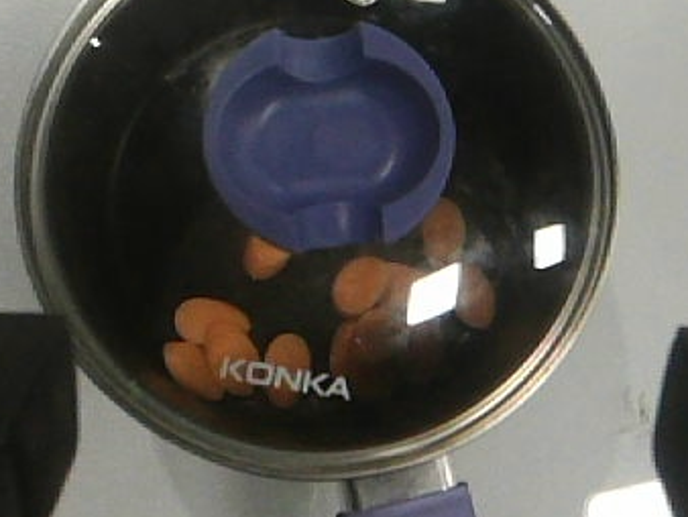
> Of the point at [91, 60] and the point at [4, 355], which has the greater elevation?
the point at [4, 355]
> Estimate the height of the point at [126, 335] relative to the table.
about 8.6 cm
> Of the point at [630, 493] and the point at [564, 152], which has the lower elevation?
the point at [630, 493]
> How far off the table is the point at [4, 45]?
about 0.0 cm
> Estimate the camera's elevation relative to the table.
about 37.2 cm
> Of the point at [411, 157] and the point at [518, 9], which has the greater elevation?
the point at [411, 157]
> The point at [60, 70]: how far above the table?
about 8.7 cm
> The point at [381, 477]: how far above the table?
about 7.4 cm
